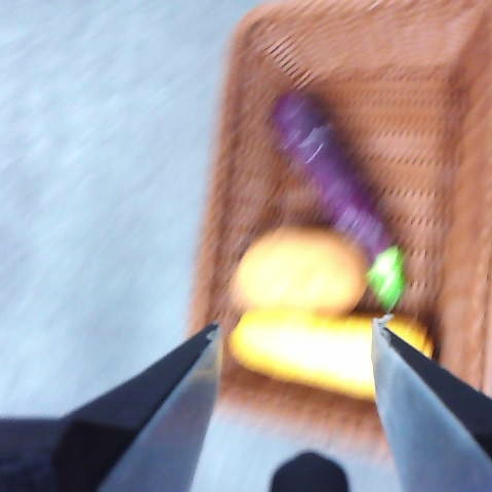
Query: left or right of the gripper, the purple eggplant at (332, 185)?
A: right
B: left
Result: A
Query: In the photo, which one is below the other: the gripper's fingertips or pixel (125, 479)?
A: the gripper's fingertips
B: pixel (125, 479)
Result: B
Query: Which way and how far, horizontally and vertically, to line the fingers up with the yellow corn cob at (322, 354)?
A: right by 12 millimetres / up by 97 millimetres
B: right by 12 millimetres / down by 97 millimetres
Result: B
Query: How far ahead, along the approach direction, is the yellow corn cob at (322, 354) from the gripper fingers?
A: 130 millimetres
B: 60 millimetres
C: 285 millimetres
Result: A
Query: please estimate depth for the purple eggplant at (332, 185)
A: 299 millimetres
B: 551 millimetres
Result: A
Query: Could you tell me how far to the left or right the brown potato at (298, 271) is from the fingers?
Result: Left by 3 millimetres
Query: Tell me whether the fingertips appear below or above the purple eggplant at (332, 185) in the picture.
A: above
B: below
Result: B
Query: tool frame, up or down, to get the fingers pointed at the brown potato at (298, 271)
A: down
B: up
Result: A
